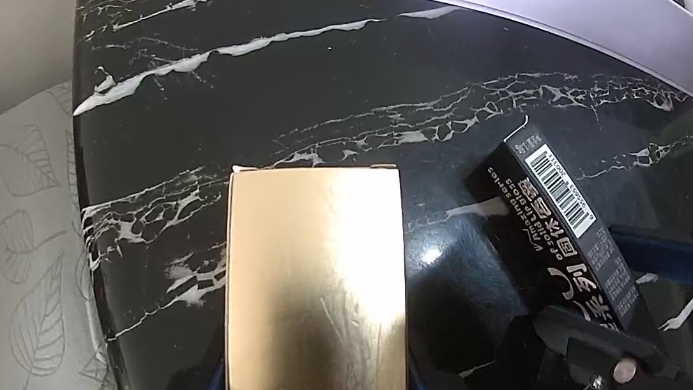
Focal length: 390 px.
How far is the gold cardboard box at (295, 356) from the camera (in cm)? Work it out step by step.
Physical size ≈ 4.3 cm
Opposite edges: (226, 358), (405, 354)
Size in pixels = sqrt((405 - 226)^2 + (358 - 354)^2) = 179 px
Distance from the camera = focal length * physical size / size in pixels = 390 * 4.3 / 179 = 9.4 cm
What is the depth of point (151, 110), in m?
0.145
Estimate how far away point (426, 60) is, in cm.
15.1
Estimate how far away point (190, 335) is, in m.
0.126
